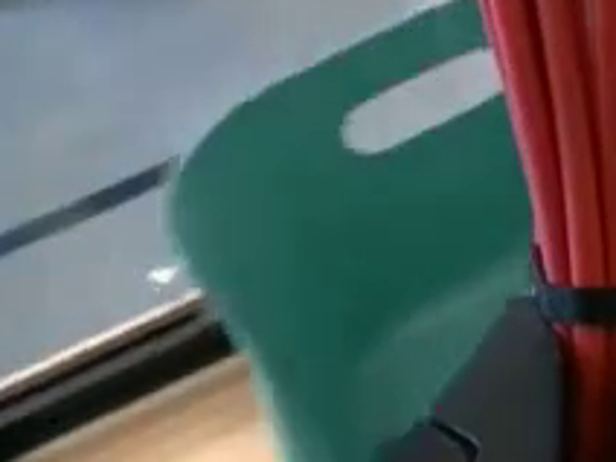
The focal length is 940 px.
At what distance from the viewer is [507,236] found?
37.9 cm

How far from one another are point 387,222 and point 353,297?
31 mm

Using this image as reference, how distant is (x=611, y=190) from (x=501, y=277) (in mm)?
306

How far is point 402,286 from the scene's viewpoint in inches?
14.44

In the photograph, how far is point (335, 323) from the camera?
1.144ft

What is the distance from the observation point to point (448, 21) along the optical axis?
1.038 feet

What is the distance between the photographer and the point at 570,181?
0.09 meters

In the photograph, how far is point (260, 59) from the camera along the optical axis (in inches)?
84.21

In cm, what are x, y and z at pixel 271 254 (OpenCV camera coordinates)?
(-1.0, 0.7, 31.3)

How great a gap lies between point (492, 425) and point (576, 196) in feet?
0.08

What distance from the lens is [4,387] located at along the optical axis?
42.0cm

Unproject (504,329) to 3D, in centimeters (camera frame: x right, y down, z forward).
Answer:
(2.0, 1.0, 9.3)

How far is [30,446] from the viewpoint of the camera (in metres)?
0.41

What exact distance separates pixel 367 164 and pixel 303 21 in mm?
1933

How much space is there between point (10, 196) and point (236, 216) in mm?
1845

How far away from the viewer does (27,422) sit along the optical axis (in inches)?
16.10

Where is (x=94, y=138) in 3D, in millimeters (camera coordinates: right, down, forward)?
(-439, -200, 2114)

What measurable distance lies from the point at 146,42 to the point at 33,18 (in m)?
0.43
